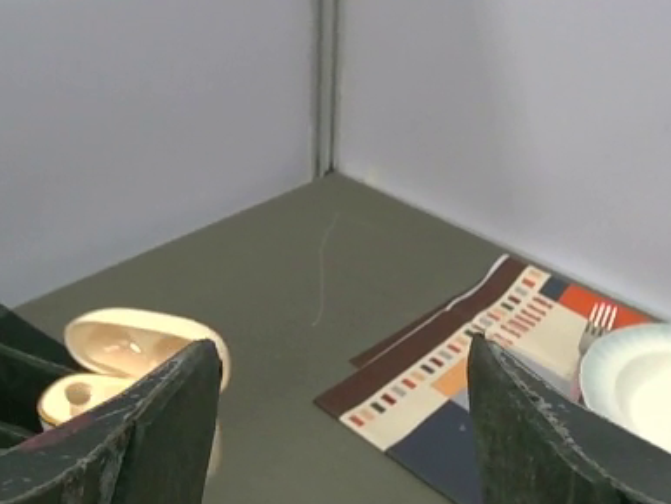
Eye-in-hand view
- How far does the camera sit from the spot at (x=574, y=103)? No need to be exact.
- 735 millimetres
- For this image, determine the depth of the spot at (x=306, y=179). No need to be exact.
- 1034 millimetres
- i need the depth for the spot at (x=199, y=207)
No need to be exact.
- 905 millimetres
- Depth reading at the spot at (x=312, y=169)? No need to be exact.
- 1034 millimetres
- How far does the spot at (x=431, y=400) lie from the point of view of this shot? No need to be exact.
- 601 millimetres
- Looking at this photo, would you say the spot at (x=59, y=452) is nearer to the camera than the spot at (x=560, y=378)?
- yes
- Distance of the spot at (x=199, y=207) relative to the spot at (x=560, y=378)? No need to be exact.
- 509 millimetres
